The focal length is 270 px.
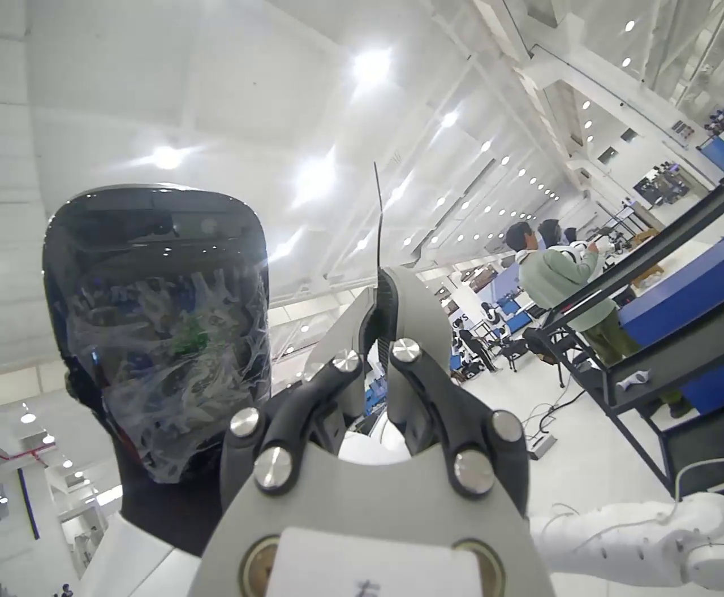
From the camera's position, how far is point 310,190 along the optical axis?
3.887 meters

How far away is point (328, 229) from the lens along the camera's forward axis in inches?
181.29

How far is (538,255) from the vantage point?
189.9 centimetres

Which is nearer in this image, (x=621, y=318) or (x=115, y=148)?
(x=621, y=318)

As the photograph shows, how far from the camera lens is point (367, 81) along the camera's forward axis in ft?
10.119

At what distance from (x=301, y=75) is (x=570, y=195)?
21.022ft

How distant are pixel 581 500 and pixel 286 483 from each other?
2.424m

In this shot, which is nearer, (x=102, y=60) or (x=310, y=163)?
(x=102, y=60)

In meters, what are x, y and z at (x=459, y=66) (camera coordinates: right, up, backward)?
(1.184, 2.881, -3.427)

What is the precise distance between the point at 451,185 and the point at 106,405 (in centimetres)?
566.6

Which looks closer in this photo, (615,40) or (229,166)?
(229,166)

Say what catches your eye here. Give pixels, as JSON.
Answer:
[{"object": "zip tie", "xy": [379, 234]}]

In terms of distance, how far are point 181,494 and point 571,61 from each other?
17.430 ft

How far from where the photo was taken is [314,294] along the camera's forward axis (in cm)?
559.1

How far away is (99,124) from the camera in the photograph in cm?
240.4

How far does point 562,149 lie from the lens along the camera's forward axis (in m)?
5.395

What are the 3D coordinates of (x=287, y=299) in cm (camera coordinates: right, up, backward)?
(-156.9, -25.5, -531.5)

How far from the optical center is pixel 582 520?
0.369 metres
